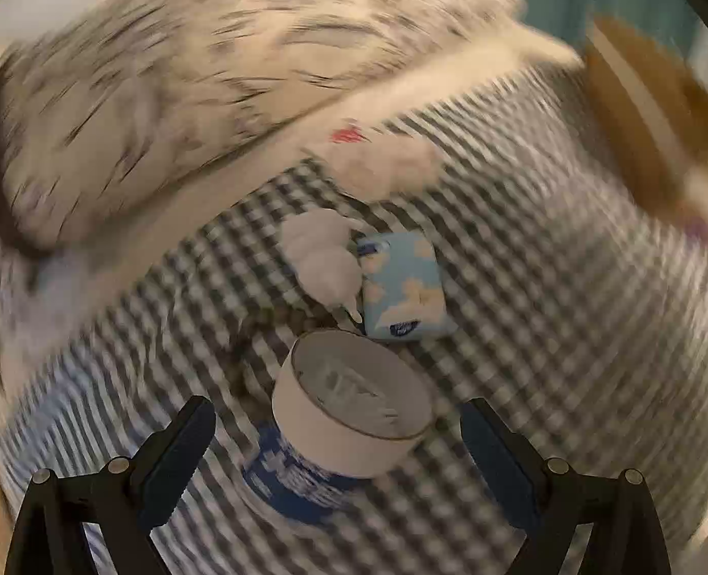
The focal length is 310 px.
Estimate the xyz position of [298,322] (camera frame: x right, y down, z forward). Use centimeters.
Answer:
(-3.3, 2.1, 18.4)

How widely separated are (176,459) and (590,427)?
0.728ft

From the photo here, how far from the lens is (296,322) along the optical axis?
185mm

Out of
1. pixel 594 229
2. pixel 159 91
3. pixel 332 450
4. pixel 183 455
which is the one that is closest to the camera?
pixel 183 455

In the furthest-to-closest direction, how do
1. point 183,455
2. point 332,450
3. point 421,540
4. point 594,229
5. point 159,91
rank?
point 594,229, point 159,91, point 421,540, point 332,450, point 183,455

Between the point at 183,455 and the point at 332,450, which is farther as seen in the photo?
the point at 332,450

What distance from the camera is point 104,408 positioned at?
162 millimetres

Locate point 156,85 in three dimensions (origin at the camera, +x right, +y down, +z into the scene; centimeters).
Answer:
(-14.2, -15.4, 16.2)

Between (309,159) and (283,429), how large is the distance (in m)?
0.21

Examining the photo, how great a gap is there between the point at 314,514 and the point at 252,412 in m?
0.08

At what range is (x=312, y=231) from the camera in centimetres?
17.3

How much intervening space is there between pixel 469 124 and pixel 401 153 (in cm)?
10.5

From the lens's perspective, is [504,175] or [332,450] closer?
[332,450]

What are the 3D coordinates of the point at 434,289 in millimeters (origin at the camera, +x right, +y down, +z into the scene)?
(45, 1, 172)

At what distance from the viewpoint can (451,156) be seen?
0.24 meters

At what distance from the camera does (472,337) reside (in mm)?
176

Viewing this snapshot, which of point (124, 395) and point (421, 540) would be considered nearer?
point (421, 540)

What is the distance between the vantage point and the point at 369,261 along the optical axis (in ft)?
0.59

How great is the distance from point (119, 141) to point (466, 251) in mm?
259

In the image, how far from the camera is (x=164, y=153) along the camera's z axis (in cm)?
19.4

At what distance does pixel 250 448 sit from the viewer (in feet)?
0.51

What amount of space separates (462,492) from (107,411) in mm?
240

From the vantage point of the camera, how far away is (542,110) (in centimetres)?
26.4
